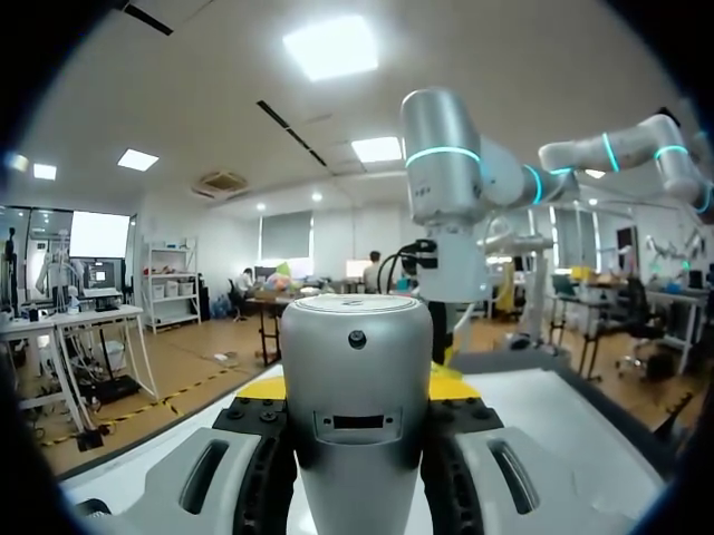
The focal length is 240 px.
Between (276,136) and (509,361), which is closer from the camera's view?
(509,361)

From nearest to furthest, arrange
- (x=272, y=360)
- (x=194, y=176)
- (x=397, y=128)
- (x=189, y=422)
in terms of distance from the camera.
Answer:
(x=189, y=422) → (x=272, y=360) → (x=397, y=128) → (x=194, y=176)

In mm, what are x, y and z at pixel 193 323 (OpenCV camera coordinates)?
(-3350, 954, 3752)

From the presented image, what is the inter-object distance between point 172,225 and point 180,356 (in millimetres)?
2883

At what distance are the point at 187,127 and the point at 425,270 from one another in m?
3.03

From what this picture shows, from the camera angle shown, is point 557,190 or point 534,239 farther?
point 534,239

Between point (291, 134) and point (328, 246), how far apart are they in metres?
2.90

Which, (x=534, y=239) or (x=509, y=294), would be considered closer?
(x=534, y=239)

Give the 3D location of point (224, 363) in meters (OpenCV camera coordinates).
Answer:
(-1.521, 0.976, 2.164)

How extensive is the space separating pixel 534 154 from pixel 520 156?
24.8cm

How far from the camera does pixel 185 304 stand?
383.8 cm

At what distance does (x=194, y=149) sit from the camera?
7.279 ft

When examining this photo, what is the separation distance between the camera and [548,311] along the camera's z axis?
2.81m

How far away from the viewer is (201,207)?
13.698 feet

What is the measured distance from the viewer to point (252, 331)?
359.0 cm

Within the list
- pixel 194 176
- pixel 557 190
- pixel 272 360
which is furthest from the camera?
pixel 194 176

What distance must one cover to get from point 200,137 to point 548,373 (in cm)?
344.6

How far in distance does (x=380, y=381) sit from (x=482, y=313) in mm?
4866

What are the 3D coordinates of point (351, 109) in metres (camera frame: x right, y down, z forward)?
(-0.110, -1.732, 2.022)

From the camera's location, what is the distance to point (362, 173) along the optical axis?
3655 millimetres

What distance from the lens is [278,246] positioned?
5.19 m

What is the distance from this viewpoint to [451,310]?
312 millimetres

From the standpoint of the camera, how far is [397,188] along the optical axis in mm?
4187
